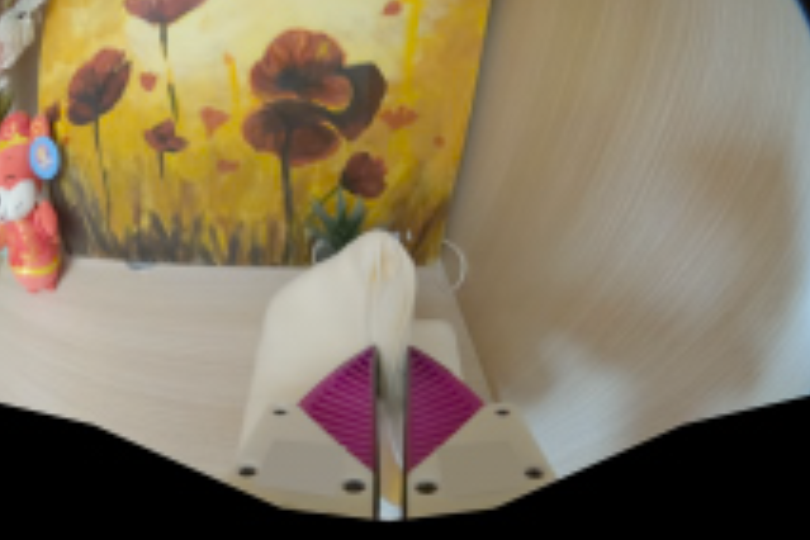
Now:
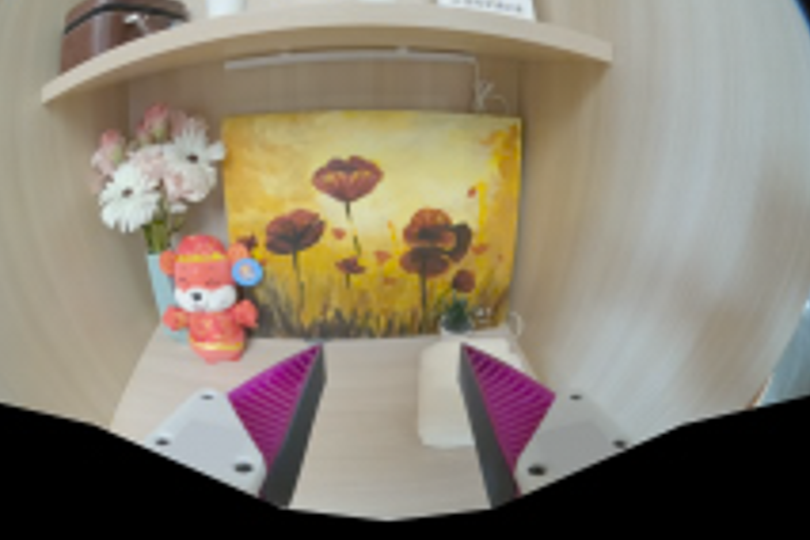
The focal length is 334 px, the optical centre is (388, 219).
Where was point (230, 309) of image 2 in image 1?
[30, 216]
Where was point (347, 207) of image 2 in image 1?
[163, 33]
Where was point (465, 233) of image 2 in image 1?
[372, 83]
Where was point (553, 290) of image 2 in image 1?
[539, 219]
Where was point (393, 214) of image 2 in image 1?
[236, 42]
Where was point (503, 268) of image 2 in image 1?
[443, 161]
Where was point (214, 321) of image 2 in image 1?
[17, 233]
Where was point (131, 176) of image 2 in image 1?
out of view
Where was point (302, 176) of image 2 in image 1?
out of view
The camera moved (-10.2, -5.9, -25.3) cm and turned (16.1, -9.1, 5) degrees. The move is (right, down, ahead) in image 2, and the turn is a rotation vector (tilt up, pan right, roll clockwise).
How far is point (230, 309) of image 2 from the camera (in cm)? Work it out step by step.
Same point in image 1: (30, 216)
Lens distortion: too large to triangulate
Depth ≈ 49.0 cm
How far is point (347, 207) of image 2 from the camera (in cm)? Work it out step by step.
Same point in image 1: (163, 33)
Lens distortion: too large to triangulate
Depth ≈ 51.6 cm
